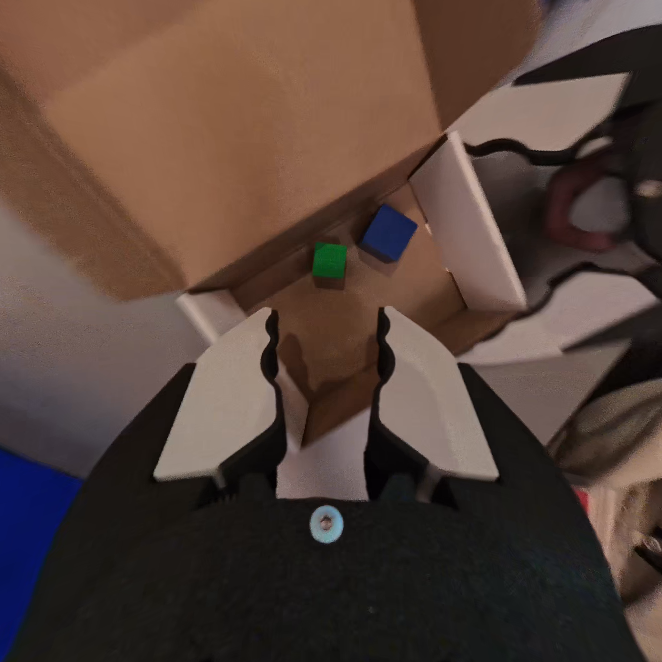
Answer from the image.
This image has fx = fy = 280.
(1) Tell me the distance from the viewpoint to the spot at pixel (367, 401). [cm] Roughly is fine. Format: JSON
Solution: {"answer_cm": 16}
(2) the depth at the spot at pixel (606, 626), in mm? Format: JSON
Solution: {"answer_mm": 41}
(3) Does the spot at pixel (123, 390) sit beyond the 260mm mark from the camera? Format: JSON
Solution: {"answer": false}
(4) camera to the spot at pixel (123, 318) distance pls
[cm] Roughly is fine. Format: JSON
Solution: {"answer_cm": 19}
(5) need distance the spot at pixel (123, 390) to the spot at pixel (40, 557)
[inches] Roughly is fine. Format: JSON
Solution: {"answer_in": 4}
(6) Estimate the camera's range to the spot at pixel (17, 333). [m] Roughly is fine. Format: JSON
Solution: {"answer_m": 0.18}
